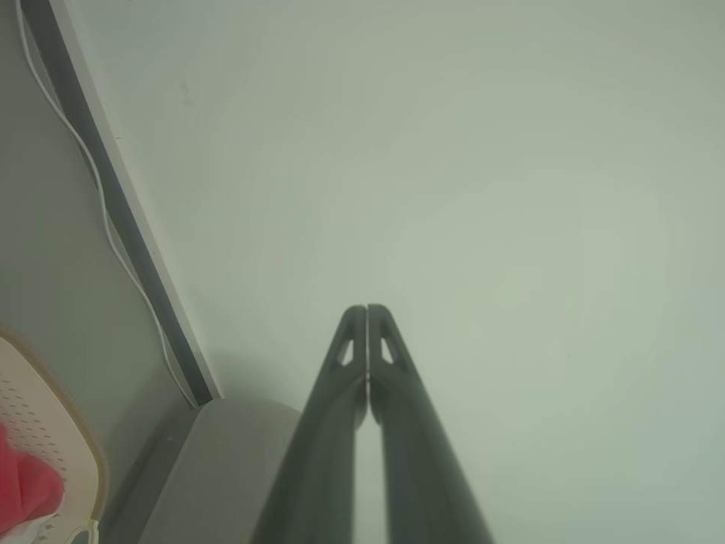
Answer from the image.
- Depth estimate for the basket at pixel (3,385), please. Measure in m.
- In this image, the depth of the basket at pixel (3,385) is roughly 0.374 m.
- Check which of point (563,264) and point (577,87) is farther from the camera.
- Of point (563,264) and point (577,87), the one with the larger depth is point (563,264).
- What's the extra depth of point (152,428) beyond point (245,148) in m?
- From the camera, point (152,428) is more distant than point (245,148) by 0.132 m.
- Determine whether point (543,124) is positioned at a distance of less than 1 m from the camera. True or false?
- true
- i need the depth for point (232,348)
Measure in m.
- The range from the camera to point (232,348) is 0.849 m.
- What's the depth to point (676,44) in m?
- Measured from the camera, point (676,44) is 0.493 m away.
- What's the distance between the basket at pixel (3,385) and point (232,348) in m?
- The 3D distance between the basket at pixel (3,385) and point (232,348) comes to 0.485 m.
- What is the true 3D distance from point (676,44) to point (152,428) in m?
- Between point (676,44) and point (152,428), the distance is 1.131 m.
